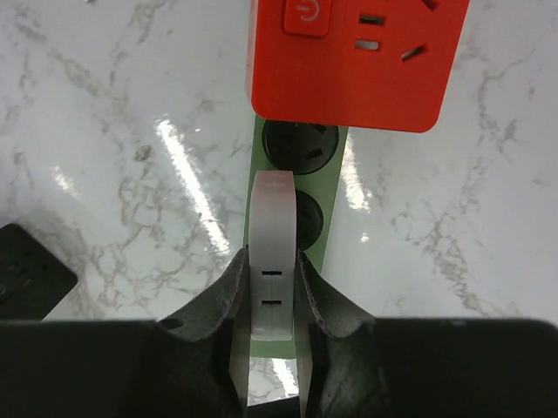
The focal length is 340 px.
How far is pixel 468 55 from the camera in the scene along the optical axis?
179 mm

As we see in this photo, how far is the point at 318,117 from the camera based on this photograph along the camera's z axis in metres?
0.124

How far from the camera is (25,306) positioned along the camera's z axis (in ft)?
0.660

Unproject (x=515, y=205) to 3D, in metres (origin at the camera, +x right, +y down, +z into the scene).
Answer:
(0.149, -0.003, 0.212)

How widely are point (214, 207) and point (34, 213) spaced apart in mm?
122

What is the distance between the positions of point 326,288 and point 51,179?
201 millimetres

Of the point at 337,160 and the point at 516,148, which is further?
the point at 516,148

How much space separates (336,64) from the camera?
4.56 inches

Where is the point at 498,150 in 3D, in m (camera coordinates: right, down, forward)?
(0.130, -0.035, 0.198)

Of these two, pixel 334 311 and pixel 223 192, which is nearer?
pixel 334 311

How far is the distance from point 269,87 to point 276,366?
0.741 ft

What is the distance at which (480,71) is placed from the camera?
182mm

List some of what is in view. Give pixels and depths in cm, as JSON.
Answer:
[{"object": "flat white plug", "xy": [273, 219], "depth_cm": 12.2}, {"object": "red socket block", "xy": [358, 61], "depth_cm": 11.6}, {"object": "green power strip", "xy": [319, 180], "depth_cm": 17.3}]

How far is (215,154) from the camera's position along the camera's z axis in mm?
205

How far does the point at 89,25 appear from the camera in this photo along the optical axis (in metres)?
0.179

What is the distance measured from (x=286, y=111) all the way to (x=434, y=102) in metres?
0.055

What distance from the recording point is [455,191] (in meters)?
0.209

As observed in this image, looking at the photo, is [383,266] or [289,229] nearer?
[289,229]
